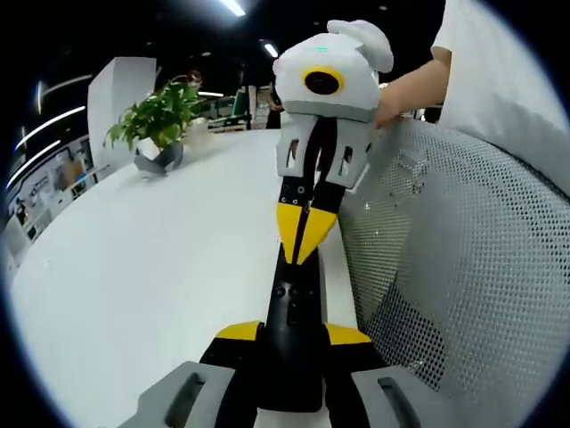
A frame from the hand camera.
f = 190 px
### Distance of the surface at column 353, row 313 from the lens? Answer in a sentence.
The depth of the surface at column 353, row 313 is 13.7 centimeters.

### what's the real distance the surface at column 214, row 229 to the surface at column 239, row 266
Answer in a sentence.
The surface at column 214, row 229 and the surface at column 239, row 266 sit about 7.9 centimeters from each other.

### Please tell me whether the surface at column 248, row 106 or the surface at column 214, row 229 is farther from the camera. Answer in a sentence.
Of the pair the surface at column 248, row 106 and the surface at column 214, row 229, the one farther out is the surface at column 248, row 106.

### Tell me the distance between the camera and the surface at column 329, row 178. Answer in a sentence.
The surface at column 329, row 178 has a depth from the camera of 14.7 centimeters.

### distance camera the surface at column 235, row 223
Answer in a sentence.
The surface at column 235, row 223 has a depth from the camera of 24.1 centimeters.

